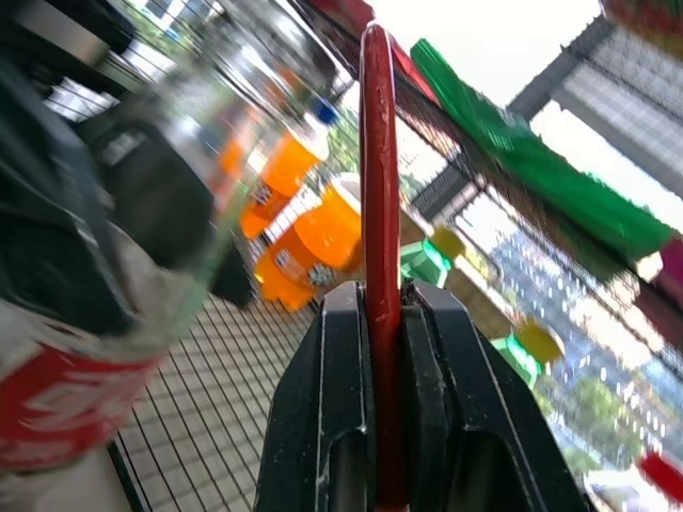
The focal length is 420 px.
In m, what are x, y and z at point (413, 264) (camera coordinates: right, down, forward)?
(0.061, 0.007, 0.340)

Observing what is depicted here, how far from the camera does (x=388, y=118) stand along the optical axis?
0.081 meters

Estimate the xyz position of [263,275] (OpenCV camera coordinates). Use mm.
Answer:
(-70, 20, 398)

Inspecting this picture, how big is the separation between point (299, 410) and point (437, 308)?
0.032 m

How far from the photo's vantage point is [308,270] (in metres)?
0.378

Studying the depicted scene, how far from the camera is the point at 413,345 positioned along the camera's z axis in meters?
0.069

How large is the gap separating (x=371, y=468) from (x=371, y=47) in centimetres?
7.9

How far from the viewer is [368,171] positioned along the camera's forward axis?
0.257 feet

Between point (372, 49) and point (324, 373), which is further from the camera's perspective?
point (372, 49)

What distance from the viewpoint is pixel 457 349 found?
0.220ft

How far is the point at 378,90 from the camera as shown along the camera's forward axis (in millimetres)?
83

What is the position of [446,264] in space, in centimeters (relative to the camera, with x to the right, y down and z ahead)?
(8.6, 0.7, 33.3)

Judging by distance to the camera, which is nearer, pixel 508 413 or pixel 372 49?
pixel 508 413

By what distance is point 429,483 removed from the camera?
60mm

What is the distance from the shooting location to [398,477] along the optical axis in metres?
0.067

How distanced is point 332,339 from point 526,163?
0.450 feet

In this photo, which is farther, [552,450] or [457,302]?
[457,302]

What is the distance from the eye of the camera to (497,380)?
2.49 inches
